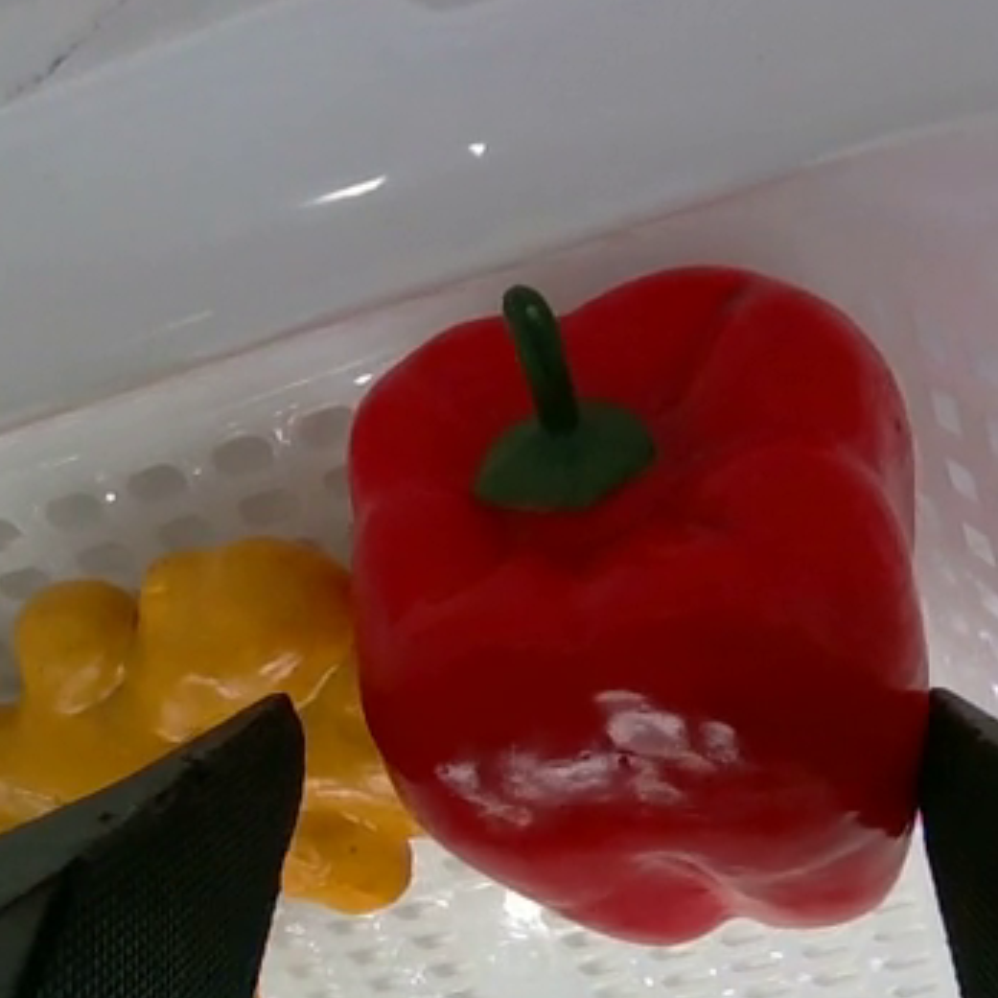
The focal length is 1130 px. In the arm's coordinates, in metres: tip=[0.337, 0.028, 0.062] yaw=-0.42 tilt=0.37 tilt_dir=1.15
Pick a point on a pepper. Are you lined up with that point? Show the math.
Pepper: pixel (637, 605)
Going straight down, the gripper lands at: (602, 717)
Offset right in the image ≈ 0.004 m
Offset up in the image ≈ 0.029 m
Image right, in the arm's axes = (cos(yaw), sin(yaw)) = (cos(-0.42), sin(-0.42)) = (0.913, -0.408)
Image up, in the arm's axes = (-sin(yaw), cos(yaw)) = (0.408, 0.913)
Move = offset right × image right + offset up × image up = 0.004 × (0.913, -0.408) + 0.029 × (0.408, 0.913) = (0.015, 0.025) m
Target = tip + move = (0.337, 0.028) + (0.015, 0.025) = (0.352, 0.053) m
Distance to move = √(0.015² + 0.025²) = 0.029 m
Lined up (within 0.02 m)? 0.029 ≥ 0.02, so no
